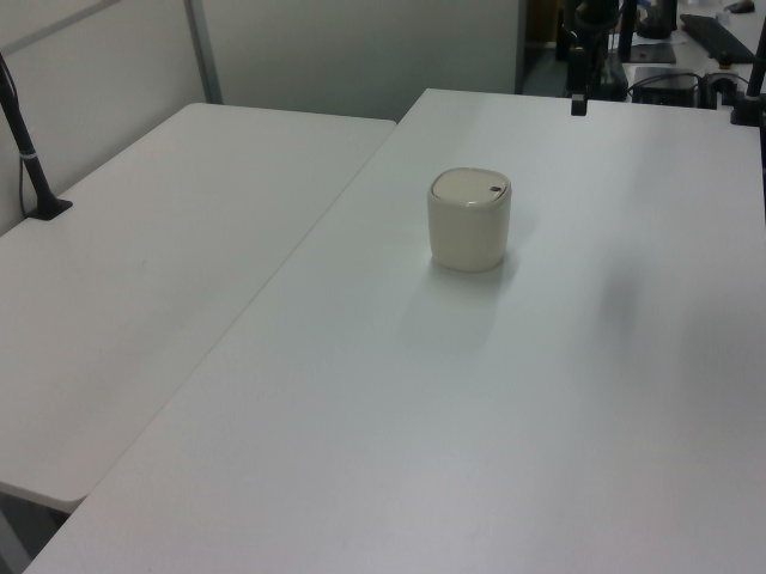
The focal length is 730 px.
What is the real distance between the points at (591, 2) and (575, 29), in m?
0.042
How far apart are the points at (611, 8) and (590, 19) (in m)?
0.030
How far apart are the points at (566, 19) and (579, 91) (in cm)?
10.2
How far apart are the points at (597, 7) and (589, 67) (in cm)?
8.8
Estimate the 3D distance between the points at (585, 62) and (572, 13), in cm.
7.2
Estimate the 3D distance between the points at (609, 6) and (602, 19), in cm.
1.9
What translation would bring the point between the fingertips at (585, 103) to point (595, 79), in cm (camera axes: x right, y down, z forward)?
2.0, -4.1, 1.8
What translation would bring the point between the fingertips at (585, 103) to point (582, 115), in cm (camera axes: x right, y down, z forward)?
-1.6, 2.7, -3.8
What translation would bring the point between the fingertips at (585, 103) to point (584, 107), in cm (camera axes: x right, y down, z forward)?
-1.5, 1.7, -4.7
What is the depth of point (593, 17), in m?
0.995
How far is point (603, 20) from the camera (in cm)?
99.9
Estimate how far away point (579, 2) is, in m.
0.993
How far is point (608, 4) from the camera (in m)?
0.988
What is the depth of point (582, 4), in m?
0.994
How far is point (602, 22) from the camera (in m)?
1.000
